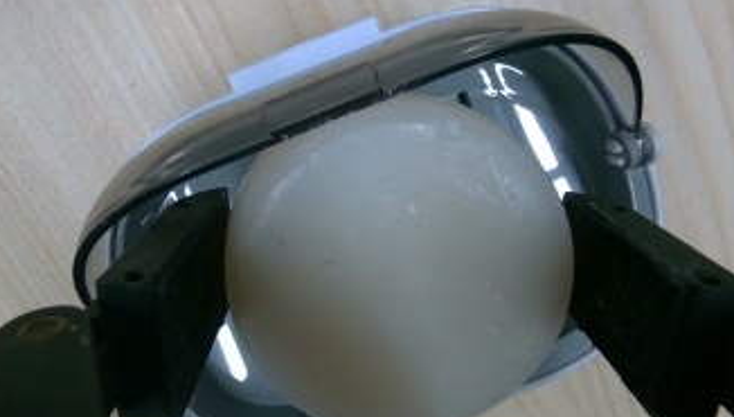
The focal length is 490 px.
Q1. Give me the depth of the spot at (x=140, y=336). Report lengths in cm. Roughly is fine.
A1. about 6 cm

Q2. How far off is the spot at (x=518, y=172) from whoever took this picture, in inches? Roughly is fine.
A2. about 3 in

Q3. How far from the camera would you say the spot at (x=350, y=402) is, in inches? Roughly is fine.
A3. about 3 in

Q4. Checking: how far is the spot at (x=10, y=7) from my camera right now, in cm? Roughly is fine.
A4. about 13 cm

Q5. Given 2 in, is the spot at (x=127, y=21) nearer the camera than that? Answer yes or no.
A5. no

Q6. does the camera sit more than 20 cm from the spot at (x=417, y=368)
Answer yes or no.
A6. no

